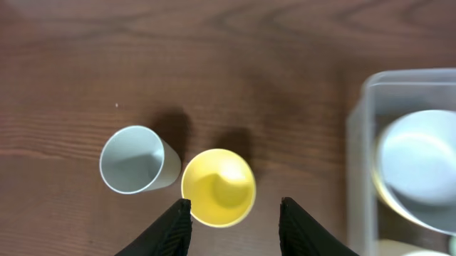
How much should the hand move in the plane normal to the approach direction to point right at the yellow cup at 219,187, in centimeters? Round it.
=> Aligning the claw with the yellow cup at 219,187 in the gripper frame takes 1 cm to the left and 12 cm down.
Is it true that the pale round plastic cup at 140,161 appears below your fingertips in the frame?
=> No.
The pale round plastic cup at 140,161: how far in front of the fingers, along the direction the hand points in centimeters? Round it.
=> Estimated 19 cm.
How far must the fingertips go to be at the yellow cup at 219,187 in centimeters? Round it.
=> I'd put it at 20 cm.
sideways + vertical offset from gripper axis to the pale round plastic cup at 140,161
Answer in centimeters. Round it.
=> Shift 12 cm to the left and 11 cm down.
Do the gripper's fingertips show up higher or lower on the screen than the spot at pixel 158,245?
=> The gripper's fingertips are higher in the photo.
